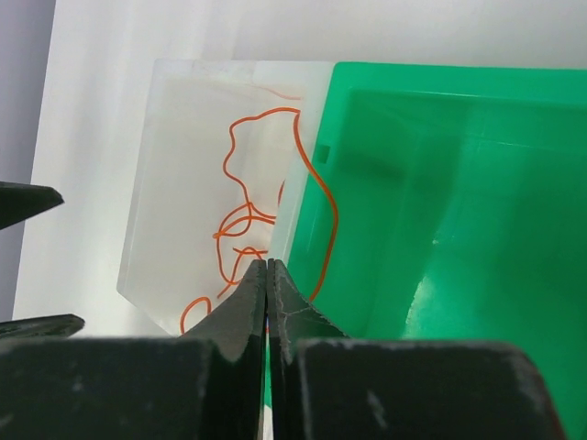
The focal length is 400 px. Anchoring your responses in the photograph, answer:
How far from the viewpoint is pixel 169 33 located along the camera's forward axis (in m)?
0.341

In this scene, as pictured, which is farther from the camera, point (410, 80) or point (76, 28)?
point (76, 28)

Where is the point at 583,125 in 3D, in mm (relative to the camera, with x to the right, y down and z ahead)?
(90, -29, 127)

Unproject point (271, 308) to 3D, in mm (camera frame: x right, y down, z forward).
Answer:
(-5, 21, 96)

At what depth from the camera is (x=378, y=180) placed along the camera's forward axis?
17.5 centimetres

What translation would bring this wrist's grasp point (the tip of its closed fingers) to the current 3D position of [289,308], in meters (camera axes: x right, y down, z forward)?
(0.009, 0.004, -0.054)

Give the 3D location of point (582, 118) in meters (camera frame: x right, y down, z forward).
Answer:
(0.082, -0.029, 0.117)

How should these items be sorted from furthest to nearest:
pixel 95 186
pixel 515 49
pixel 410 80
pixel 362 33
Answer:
pixel 95 186 > pixel 362 33 > pixel 515 49 > pixel 410 80

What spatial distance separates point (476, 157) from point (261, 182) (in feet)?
0.443

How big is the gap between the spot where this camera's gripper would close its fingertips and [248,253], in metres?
0.122

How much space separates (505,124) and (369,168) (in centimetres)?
5.1

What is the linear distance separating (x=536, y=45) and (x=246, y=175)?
0.588 feet

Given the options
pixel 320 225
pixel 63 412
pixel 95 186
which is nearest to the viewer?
pixel 63 412

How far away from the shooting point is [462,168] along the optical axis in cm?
19.6

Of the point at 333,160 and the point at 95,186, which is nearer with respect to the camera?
the point at 333,160

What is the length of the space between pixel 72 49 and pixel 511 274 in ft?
1.640

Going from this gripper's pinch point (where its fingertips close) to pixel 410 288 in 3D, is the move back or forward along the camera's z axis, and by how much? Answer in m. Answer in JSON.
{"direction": "forward", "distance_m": 0.061}

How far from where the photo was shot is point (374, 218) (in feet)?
0.610

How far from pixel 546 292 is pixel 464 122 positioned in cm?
8.4

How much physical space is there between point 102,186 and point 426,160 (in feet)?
1.093

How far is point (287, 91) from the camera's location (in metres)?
0.172

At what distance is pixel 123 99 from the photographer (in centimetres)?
38.3

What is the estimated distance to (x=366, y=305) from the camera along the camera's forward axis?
21.4 cm

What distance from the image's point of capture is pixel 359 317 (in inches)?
8.18

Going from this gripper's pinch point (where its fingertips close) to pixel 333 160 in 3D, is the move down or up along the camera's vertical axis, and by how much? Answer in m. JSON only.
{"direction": "up", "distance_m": 0.040}

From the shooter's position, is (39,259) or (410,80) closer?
(410,80)

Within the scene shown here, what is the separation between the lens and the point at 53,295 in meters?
0.468
